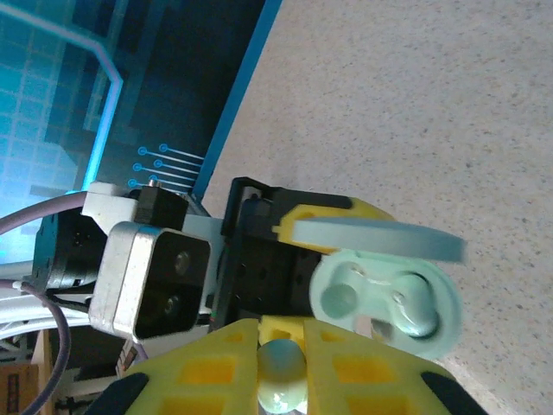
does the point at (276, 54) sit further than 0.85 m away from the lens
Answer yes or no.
No
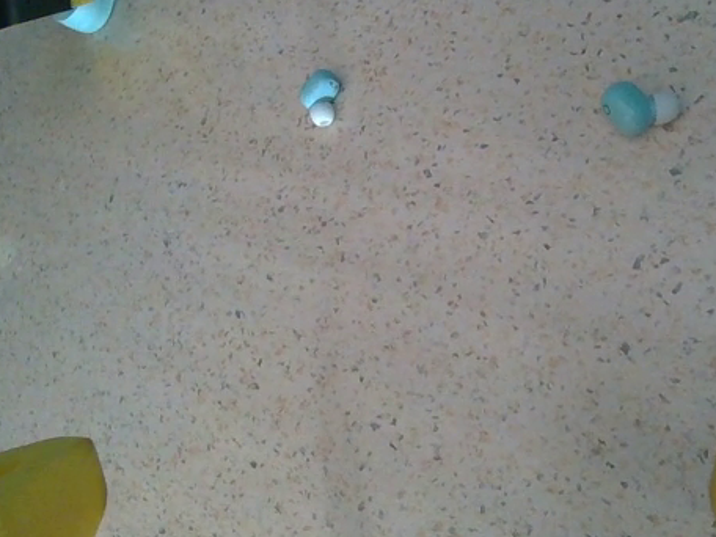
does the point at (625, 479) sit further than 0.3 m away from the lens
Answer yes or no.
No
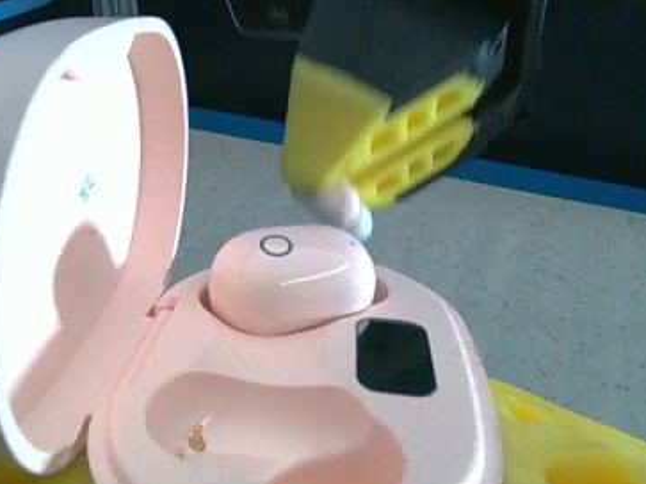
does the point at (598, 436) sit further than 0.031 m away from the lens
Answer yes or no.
Yes
